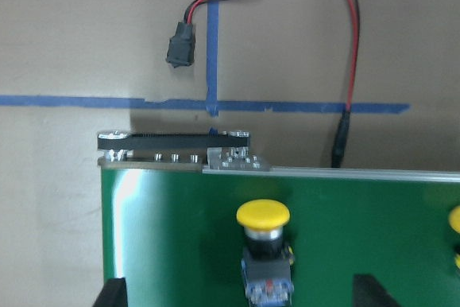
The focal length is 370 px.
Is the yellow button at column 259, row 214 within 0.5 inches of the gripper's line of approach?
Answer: nope
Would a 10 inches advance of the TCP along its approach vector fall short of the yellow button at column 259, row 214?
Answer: nope
